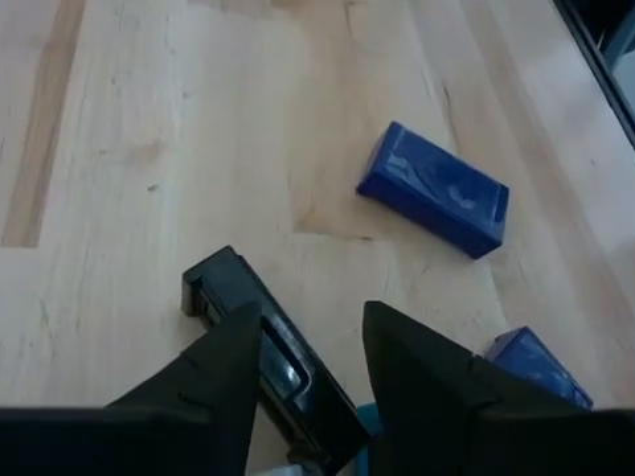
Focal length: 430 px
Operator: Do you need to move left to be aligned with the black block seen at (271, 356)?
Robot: Yep
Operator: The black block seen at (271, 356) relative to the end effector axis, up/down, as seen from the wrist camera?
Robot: 1.2 centimeters down
